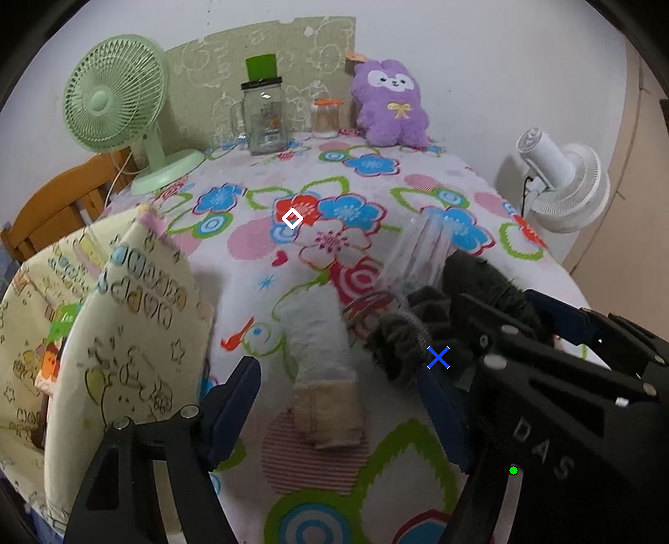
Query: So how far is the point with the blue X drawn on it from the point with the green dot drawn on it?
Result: approximately 93 mm
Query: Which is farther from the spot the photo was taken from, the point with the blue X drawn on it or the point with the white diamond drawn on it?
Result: the point with the white diamond drawn on it
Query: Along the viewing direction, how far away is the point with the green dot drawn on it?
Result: approximately 98 mm
